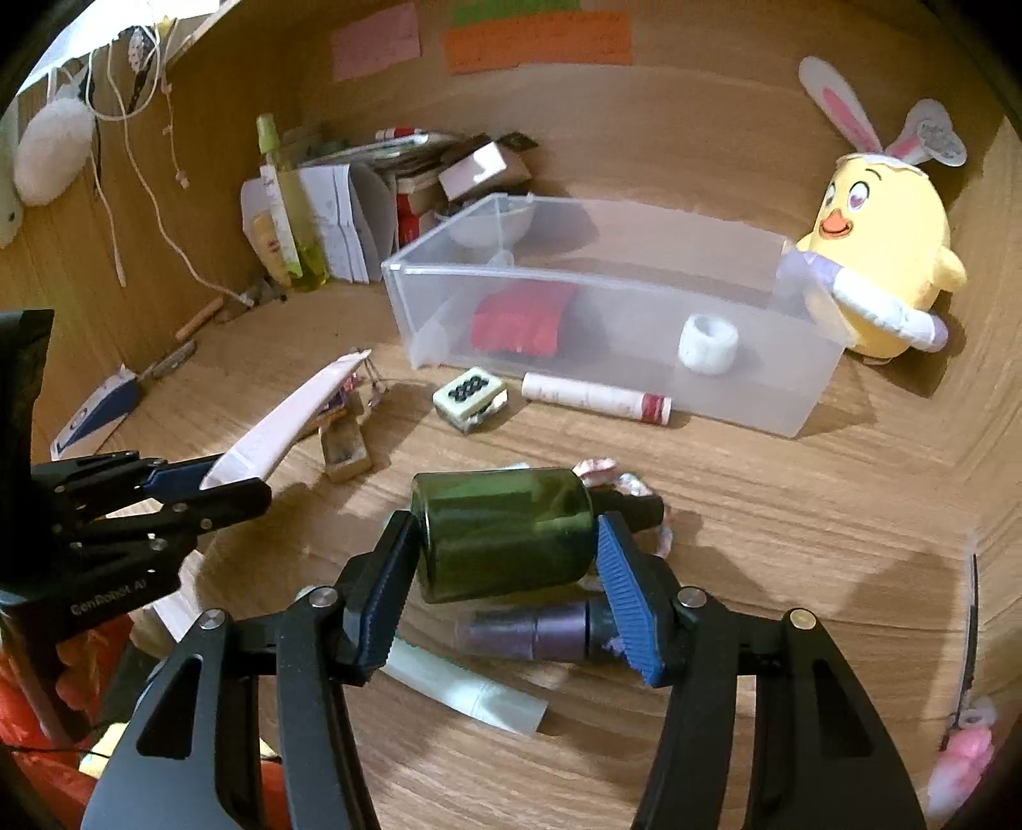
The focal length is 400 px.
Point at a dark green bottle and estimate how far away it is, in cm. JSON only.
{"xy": [501, 533], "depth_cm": 11.0}
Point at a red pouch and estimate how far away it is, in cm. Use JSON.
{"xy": [518, 320], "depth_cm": 20.7}
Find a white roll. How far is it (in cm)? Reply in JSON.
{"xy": [708, 341], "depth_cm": 17.0}
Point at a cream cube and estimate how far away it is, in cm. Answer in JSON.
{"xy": [469, 398], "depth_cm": 21.2}
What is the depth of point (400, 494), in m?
0.190
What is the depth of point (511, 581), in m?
0.111
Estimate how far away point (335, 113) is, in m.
0.387
